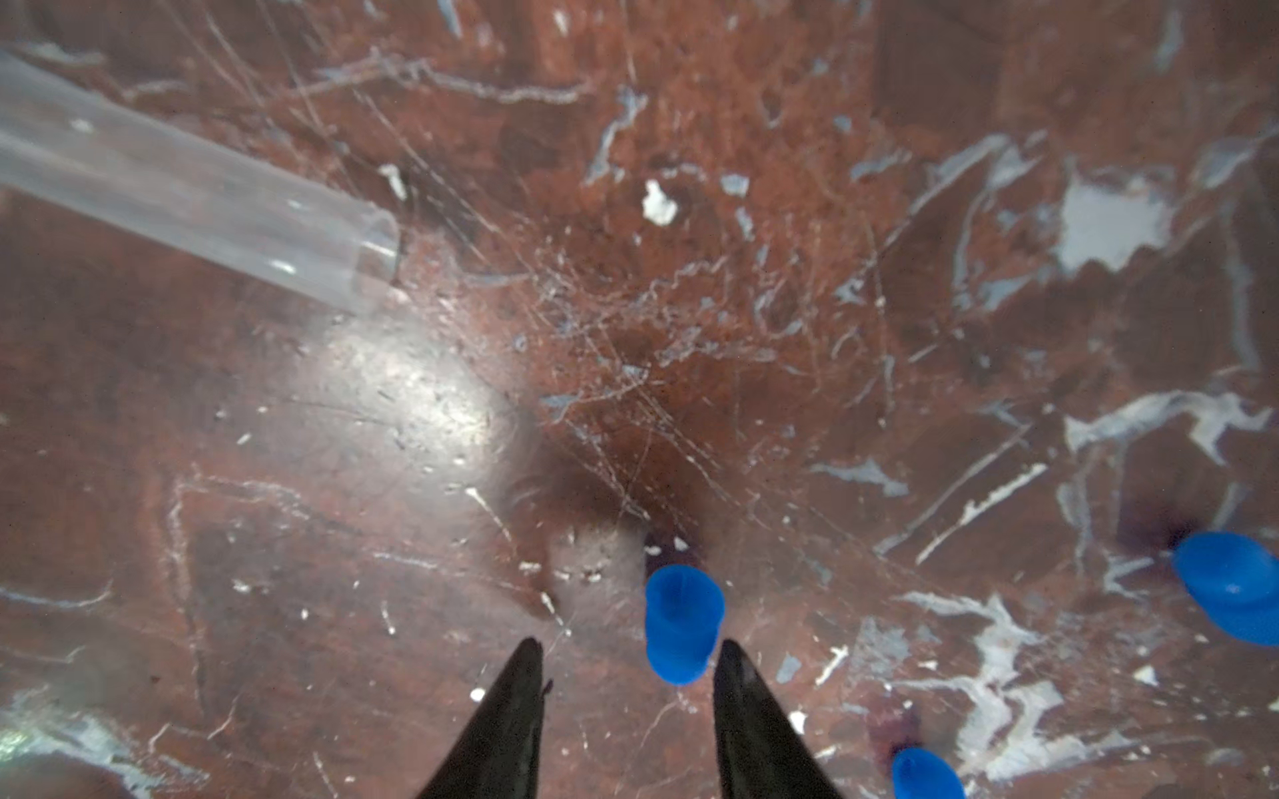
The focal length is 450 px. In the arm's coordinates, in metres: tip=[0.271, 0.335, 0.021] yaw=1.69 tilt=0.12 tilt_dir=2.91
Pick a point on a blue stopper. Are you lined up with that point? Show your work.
Blue stopper: pixel (681, 592)
Going straight down, the gripper lands at: (625, 617)
Offset right in the picture ≈ 0.012 m
Offset up in the picture ≈ 0.013 m
Picture right, in the arm's axes = (cos(yaw), sin(yaw)) = (cos(1.69), sin(1.69)) = (-0.119, 0.993)
Picture up, in the arm's axes = (-sin(yaw), cos(yaw)) = (-0.993, -0.119)
Move = offset right * picture right + offset up * picture up = 0.012 * (-0.119, 0.993) + 0.013 * (-0.993, -0.119) = (-0.014, 0.010) m
Goal = tip + move = (0.271, 0.335) + (-0.014, 0.010) = (0.257, 0.345) m
Length of the move = sqrt((-0.014)^2 + 0.010^2) = 0.017 m
Lined up (within 0.02 m)? 0.017 < 0.02, so yes
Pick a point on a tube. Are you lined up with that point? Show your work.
Tube: pixel (237, 234)
Going straight down, the gripper lands at: (625, 617)
Offset right in the picture ≈ -0.063 m
Offset up in the picture ≈ 0.078 m
Picture right, in the arm's axes = (cos(yaw), sin(yaw)) = (cos(1.69), sin(1.69)) = (-0.119, 0.993)
Picture up, in the arm's axes = (-sin(yaw), cos(yaw)) = (-0.993, -0.119)
Move = offset right * picture right + offset up * picture up = -0.063 * (-0.119, 0.993) + 0.078 * (-0.993, -0.119) = (-0.070, -0.072) m
Goal = tip + move = (0.271, 0.335) + (-0.070, -0.072) = (0.201, 0.263) m
Length of the move = sqrt((-0.070)^2 + (-0.072)^2) = 0.100 m
Lined up (within 0.02 m)? 0.100 >= 0.02, so no
